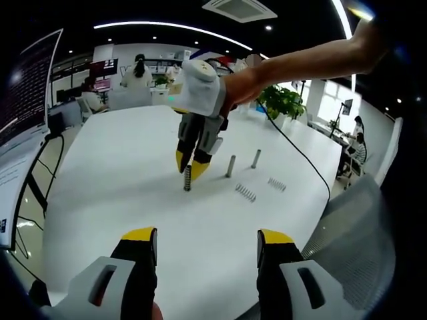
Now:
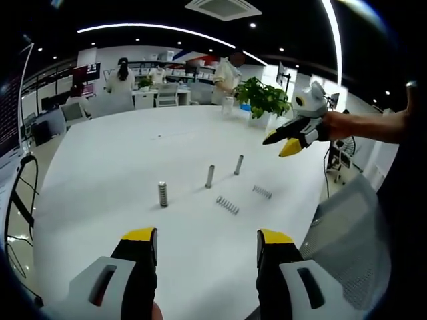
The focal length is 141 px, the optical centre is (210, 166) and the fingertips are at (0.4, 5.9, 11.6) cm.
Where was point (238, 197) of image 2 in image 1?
[255, 187]
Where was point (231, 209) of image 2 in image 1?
[249, 196]
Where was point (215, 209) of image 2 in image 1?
[234, 196]
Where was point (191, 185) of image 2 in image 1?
[212, 173]
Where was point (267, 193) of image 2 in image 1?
[281, 185]
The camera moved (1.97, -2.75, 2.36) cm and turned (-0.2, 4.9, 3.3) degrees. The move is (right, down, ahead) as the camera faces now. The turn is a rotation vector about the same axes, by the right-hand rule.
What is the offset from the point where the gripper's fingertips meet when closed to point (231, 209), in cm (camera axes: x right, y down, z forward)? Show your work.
In image 1: (249, 196)
Lens distortion: small
Corrected for the turn = (249, 196) rotated by (0.2, -4.9, -3.3) degrees = (238, 193)
Disparity in y = 193 - 209 = -16 px
Pixels from centre = 193 - 166 = 27 px
Depth = (focal length * move down - pixels from centre * move ahead) / disparity = (141 * (-2.75) - 27 * 2.36) / (-16) = (-387.75 - 63.72) / (-16) = -451.47 / (-16) = 28.2 cm
Right of the camera: about 4.3 cm
Down from the camera: about 8.9 cm
From the fingertips = (right, down, depth) - fingertips = (4.3, 8.9, 28.2) - (0.4, 5.9, 11.6) = (3.9, 3.0, 16.6) cm
Between the fingers? no
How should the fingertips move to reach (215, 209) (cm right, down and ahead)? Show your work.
In image 1: (234, 196)
Lens distortion: too large to triangulate
Depth by eye: about 27.9 cm
Right of the camera: about 1.2 cm
Down from the camera: about 8.8 cm
From the fingertips = (right, down, depth) - fingertips = (1.2, 8.8, 27.9) - (0.4, 5.9, 11.6) = (0.8, 2.9, 16.3) cm
Between the fingers? no
